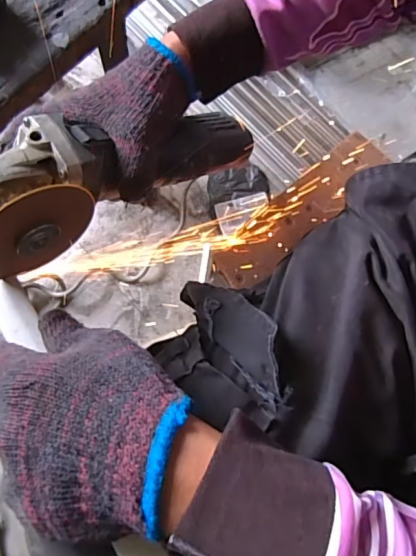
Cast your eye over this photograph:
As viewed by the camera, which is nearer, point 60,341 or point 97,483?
point 97,483

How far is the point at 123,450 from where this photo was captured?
0.221 m

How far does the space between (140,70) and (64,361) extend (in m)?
0.217

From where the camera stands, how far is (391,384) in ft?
1.073

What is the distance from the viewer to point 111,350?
0.253 metres

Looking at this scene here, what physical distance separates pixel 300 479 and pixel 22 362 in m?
0.153

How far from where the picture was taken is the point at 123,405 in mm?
229

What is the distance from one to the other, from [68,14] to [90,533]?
1.403 feet

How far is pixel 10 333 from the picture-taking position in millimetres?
285

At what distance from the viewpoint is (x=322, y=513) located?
0.225 metres

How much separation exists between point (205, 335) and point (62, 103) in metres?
0.211

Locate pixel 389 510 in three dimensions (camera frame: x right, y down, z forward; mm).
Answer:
(82, 107, 243)

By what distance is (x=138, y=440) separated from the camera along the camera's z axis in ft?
0.726

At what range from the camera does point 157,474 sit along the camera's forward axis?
0.216 metres

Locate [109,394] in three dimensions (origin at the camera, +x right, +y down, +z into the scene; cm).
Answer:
(-5.3, 5.7, 23.1)

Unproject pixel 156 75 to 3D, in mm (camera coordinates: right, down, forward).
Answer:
(-41, -154, 316)

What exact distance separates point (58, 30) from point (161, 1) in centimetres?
58.3

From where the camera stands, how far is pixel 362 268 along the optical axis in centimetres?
33.5

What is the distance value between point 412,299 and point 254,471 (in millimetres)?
175
